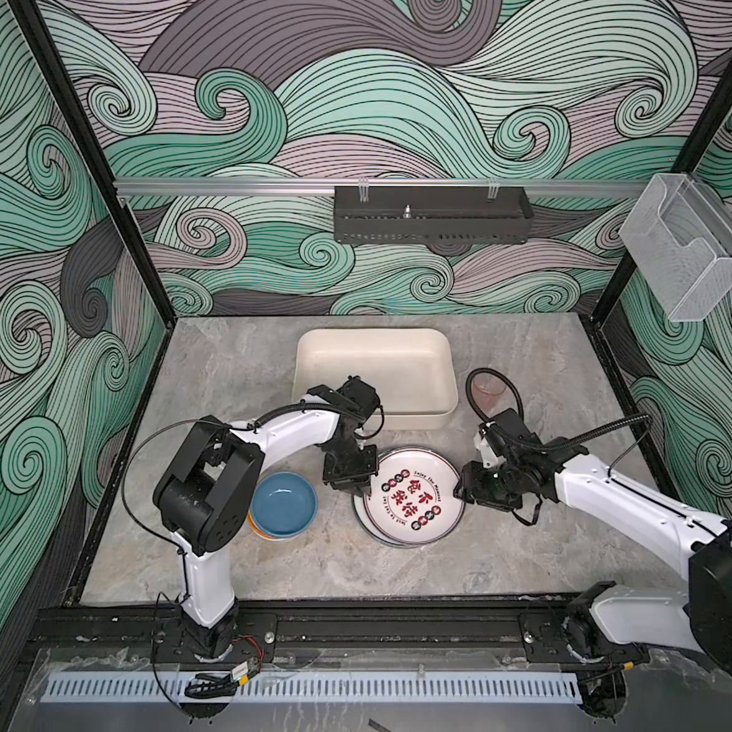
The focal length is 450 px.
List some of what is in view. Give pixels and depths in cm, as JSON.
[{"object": "black base rail", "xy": [70, 630], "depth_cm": 76.2}, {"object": "white slotted cable duct", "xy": [404, 686], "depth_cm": 71.0}]
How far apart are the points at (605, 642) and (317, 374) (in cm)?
75.7
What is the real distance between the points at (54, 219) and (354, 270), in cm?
64.7
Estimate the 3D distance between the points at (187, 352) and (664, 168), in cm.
118.9
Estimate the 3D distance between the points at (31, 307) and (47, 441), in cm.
23.9
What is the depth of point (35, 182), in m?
0.781
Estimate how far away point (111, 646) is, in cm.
74.2
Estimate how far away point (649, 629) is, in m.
0.549
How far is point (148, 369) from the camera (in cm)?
118.5
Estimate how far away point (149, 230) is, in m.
1.082
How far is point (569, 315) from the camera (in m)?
1.277
